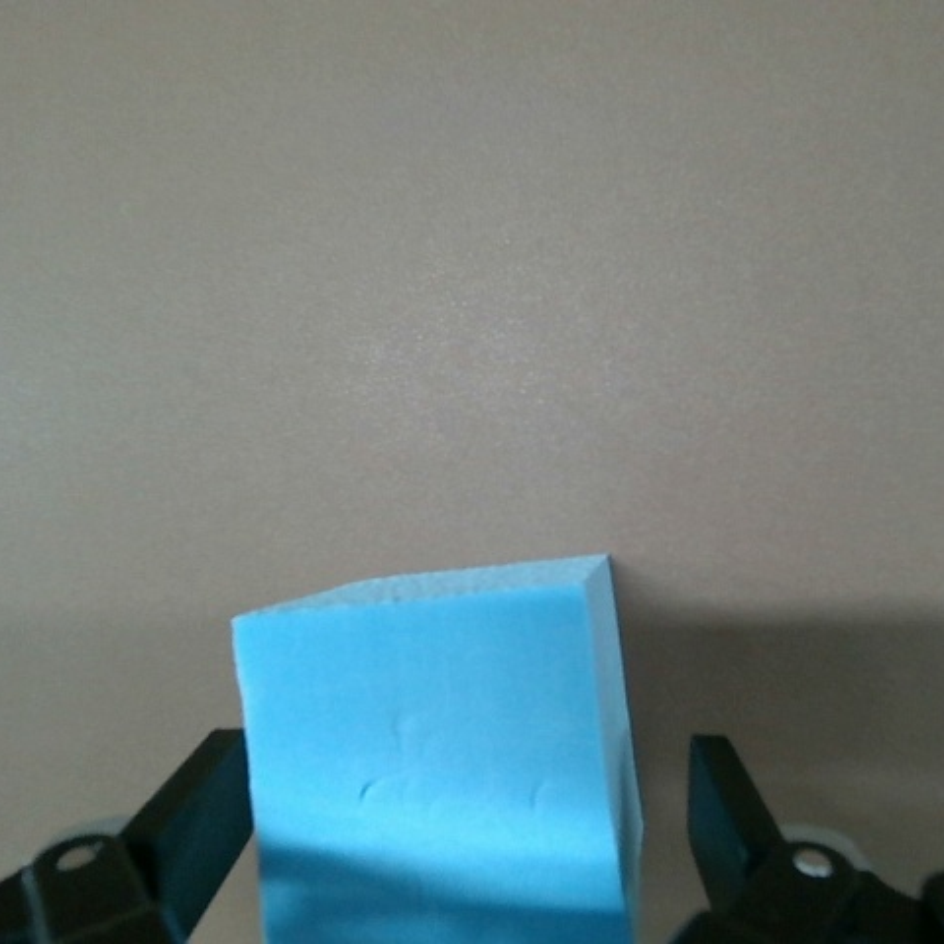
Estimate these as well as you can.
Sideways, where's the light blue block compared to the fingertips? Answer: Left by 3 mm
How far vertically does the light blue block sit from the gripper's forward line, in the gripper's own frame? Answer: Up by 30 mm
